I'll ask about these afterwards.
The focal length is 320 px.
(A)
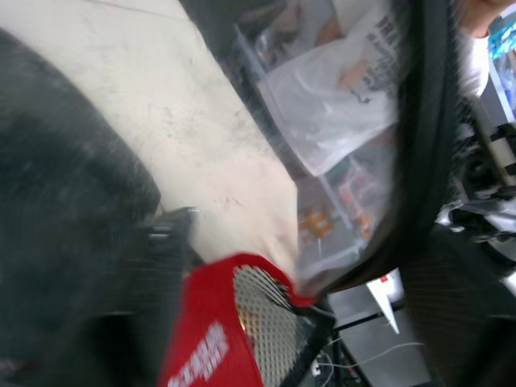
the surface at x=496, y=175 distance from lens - 188 mm
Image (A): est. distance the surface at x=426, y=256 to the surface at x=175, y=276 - 59 mm
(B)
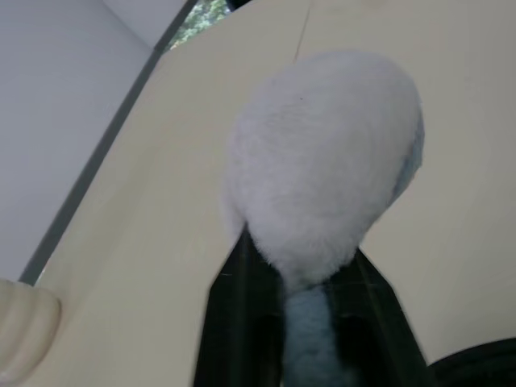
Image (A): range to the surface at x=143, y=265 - 68 mm
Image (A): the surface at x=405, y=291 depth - 84 mm
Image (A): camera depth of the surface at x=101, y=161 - 210 mm
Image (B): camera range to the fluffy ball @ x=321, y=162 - 63 mm
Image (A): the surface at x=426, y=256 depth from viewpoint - 77 mm
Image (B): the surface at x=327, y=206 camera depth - 62 mm
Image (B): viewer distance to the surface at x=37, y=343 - 319 mm
